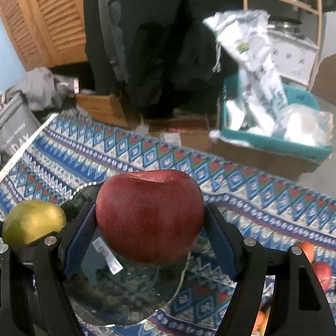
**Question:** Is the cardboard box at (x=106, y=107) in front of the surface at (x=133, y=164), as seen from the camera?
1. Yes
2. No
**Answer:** 2

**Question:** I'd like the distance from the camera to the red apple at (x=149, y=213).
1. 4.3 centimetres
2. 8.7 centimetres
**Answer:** 2

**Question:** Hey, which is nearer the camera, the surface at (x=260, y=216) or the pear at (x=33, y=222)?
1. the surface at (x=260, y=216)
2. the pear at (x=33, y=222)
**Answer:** 2

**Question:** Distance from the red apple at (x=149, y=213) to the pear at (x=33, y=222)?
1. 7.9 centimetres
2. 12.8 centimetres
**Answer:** 2

